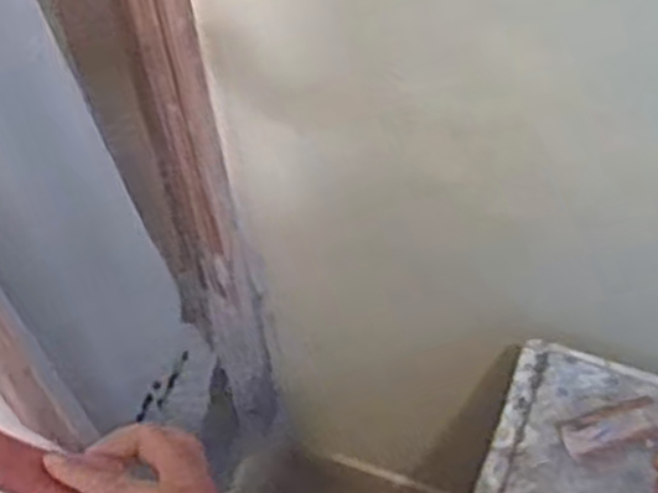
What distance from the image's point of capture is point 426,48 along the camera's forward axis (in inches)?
39.09

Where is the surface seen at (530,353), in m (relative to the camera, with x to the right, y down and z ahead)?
(0.230, 0.123, 1.092)

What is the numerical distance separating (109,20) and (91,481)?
1.564 feet

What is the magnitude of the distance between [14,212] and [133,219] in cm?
16.2

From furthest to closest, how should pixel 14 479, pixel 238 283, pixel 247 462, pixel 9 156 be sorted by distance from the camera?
pixel 247 462, pixel 238 283, pixel 9 156, pixel 14 479

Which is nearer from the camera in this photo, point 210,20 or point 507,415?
point 210,20

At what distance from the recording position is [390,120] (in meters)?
1.08

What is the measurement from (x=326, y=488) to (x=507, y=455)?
2.514ft

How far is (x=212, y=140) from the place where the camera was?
1.07m

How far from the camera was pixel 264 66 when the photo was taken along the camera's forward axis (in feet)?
3.33

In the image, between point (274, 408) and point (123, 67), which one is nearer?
point (123, 67)

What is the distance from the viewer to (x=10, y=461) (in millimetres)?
572

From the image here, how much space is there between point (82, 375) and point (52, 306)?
0.441ft

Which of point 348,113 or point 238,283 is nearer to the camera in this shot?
point 348,113

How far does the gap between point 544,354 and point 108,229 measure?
512 millimetres

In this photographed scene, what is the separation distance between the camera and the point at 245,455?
5.202ft

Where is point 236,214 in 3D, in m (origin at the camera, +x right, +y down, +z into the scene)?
(-0.119, -0.040, 1.205)

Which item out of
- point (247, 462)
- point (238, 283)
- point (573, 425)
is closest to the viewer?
point (573, 425)

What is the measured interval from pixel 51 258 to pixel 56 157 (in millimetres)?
136

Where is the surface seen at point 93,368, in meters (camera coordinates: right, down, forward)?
(-0.293, 0.151, 1.156)

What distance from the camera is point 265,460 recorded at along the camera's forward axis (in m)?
1.60

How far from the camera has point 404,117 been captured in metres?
1.06

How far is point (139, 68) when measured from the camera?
93.2cm
